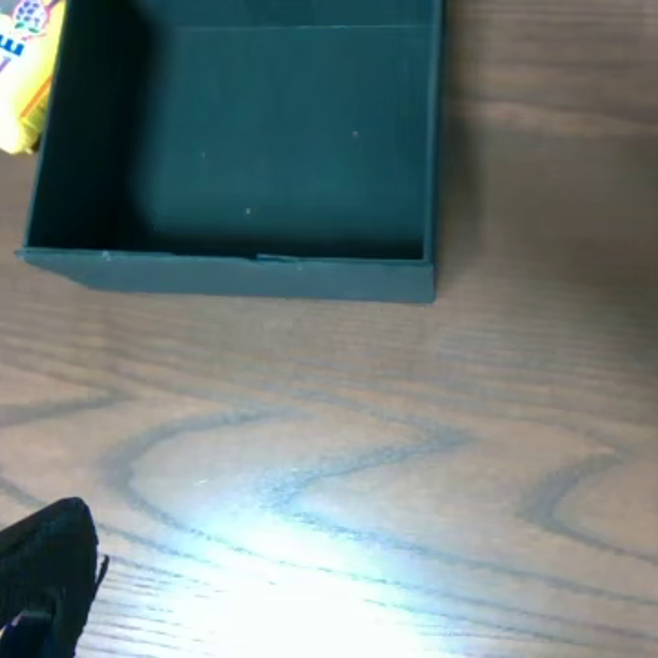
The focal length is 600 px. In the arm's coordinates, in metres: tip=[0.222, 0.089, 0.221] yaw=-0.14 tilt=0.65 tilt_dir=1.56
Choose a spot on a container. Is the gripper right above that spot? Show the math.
Container: pixel (236, 181)
Spot straight below the gripper: (416, 480)
Gap right in the image ≈ -0.109 m
Gap up in the image ≈ 0.176 m
Image right, in the arm's axes = (cos(yaw), sin(yaw)) = (cos(-0.14), sin(-0.14)) = (0.990, -0.140)
Image up, in the arm's axes = (-sin(yaw), cos(yaw)) = (0.140, 0.990)
Move = gap right × image right + gap up × image up = -0.109 × (0.990, -0.140) + 0.176 × (0.140, 0.990) = (-0.083, 0.189) m
Goal = tip + move = (0.222, 0.089) + (-0.083, 0.189) = (0.139, 0.278) m
Length of the move = √((-0.083)² + 0.189²) = 0.206 m
Lined up (within 0.02 m)? 0.206 ≥ 0.02, so no
